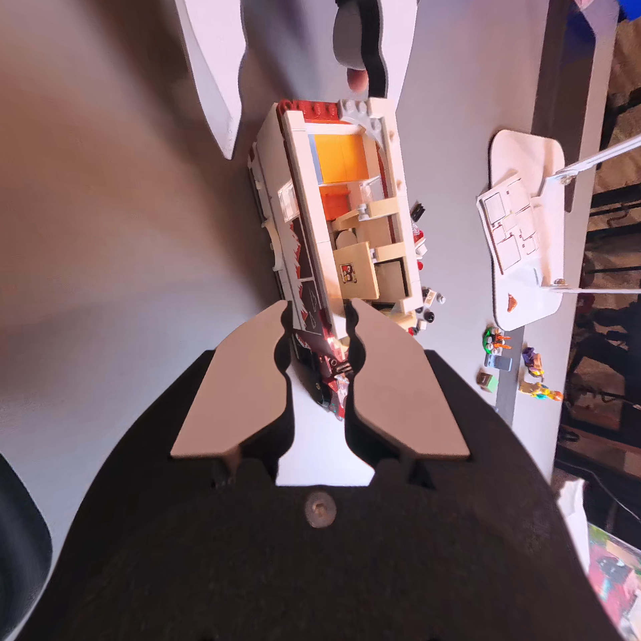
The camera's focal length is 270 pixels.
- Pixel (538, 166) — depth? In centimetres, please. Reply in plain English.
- Somewhere near 33.3 cm.
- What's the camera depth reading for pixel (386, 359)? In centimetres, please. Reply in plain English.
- Approximately 9.0 cm.
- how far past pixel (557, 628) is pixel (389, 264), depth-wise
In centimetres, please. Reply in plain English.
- Pixel (389, 264) sits 12.2 cm further back.
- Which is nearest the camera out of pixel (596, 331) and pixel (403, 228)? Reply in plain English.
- Pixel (403, 228), I think.
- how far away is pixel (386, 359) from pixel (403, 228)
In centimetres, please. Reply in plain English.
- About 9.1 cm.
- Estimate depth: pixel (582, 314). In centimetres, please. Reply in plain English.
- I'd say 177.5 cm.
